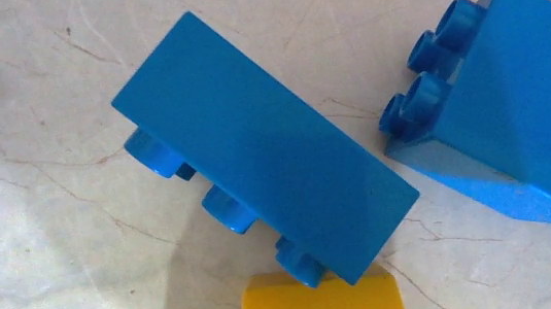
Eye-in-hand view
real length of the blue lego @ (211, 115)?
0.047 meters

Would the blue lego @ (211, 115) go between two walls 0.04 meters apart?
Yes

